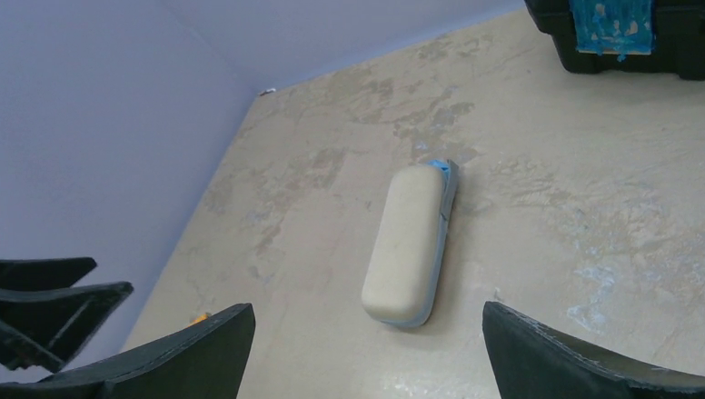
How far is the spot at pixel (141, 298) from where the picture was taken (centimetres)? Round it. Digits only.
78
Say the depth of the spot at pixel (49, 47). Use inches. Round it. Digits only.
28
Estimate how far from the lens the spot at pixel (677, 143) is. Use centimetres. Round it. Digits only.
34
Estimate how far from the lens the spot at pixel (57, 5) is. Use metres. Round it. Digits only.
0.72
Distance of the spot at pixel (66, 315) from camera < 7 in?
no
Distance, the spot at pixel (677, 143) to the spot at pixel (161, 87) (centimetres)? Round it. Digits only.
88
